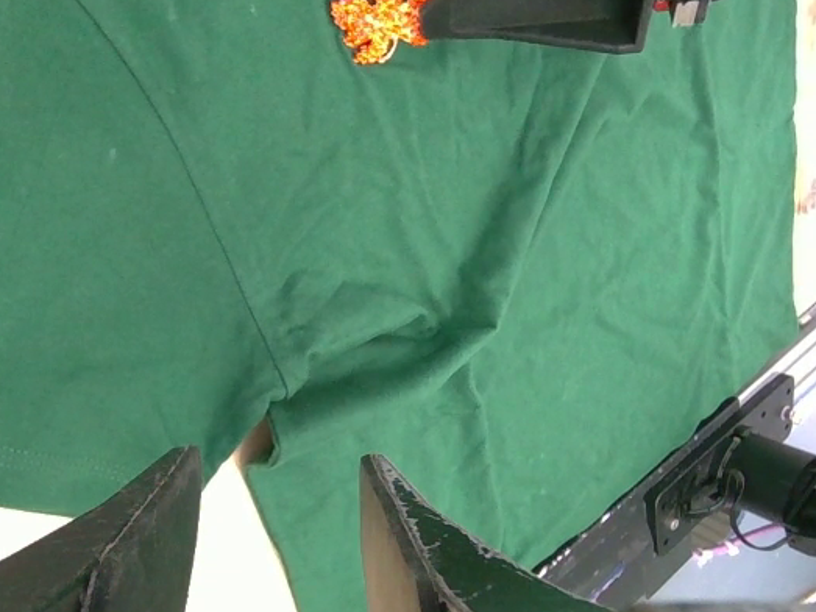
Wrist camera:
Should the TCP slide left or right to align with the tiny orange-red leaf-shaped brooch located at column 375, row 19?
right
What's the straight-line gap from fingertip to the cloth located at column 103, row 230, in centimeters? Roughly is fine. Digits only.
14
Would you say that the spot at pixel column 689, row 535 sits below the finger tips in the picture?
yes
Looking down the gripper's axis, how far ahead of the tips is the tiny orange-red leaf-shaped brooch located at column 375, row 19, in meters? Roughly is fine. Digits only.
0.20
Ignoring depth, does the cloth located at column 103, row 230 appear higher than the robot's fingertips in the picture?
yes
